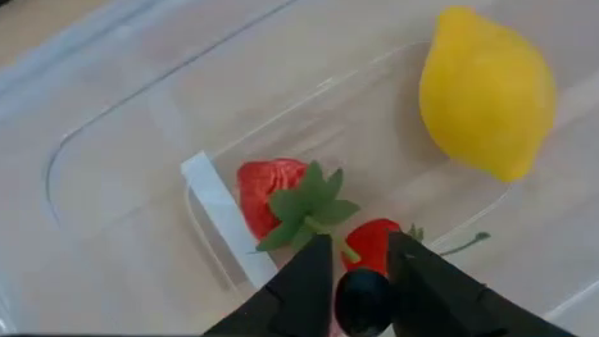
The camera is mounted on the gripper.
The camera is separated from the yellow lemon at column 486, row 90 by 0.14 m.
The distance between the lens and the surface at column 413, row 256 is 0.08 m.
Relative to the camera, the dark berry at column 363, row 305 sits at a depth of 0.09 m.
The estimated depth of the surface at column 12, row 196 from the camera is 0.16 m.
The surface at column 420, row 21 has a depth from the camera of 0.17 m.
